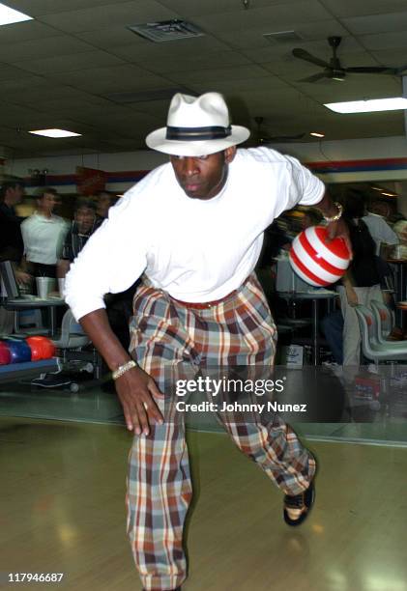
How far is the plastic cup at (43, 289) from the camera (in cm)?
570.7
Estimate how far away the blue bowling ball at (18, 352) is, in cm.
335.9
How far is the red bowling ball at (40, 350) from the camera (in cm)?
351.0
